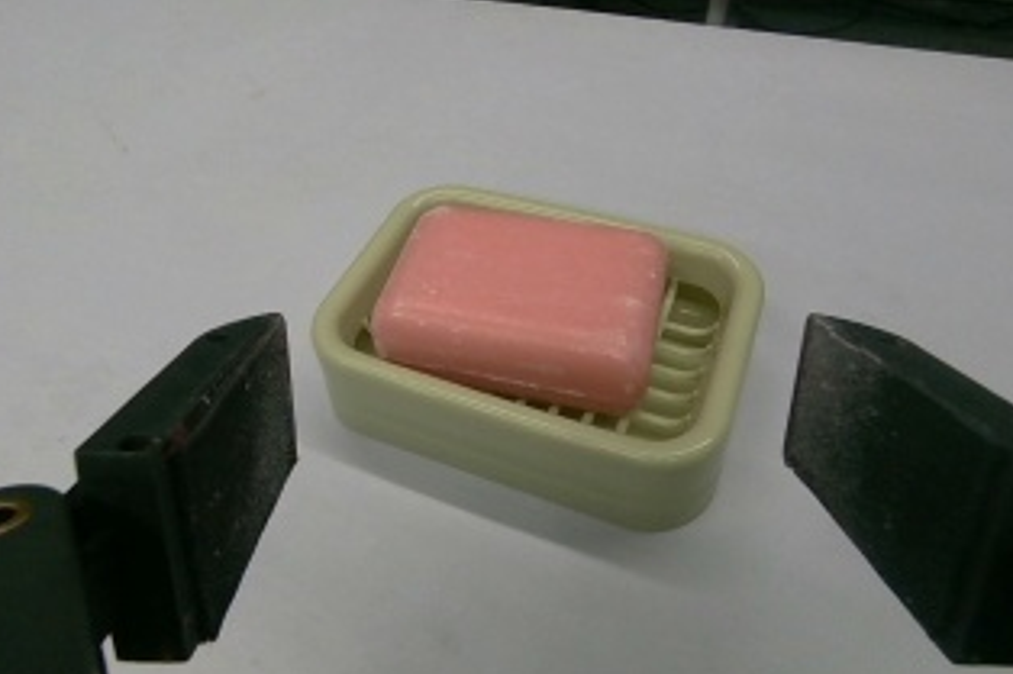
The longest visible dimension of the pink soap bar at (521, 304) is 7 centimetres.
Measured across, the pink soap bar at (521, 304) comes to 5 centimetres.
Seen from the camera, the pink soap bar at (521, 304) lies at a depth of 19 centimetres.
